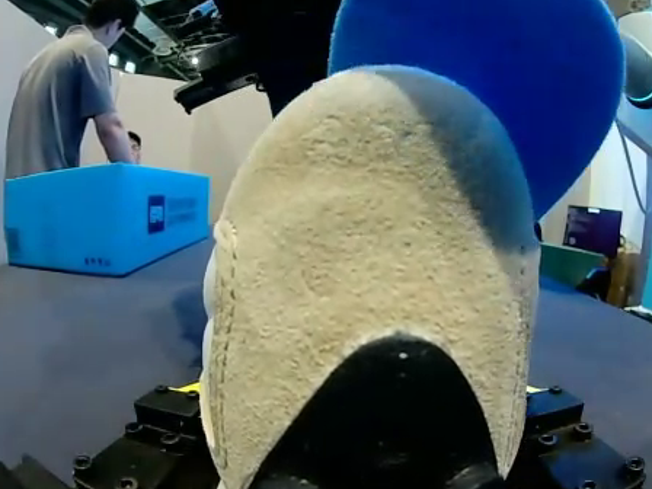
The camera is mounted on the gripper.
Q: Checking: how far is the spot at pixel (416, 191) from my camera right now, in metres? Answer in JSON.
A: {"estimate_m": 0.06}
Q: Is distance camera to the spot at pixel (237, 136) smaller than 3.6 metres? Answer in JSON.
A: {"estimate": true}
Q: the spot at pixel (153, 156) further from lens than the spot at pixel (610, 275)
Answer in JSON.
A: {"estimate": true}
